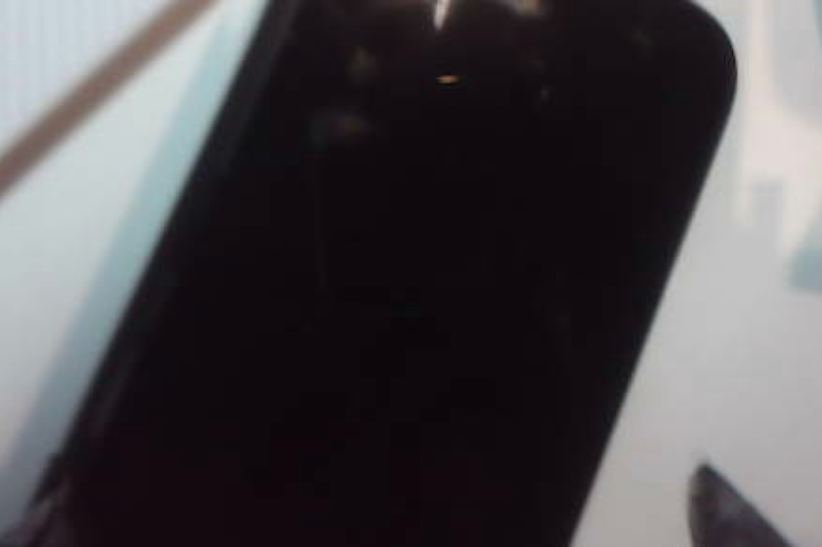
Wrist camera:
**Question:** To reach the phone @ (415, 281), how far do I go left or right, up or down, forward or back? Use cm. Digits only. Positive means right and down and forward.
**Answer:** 0.1, -0.1, 4.1

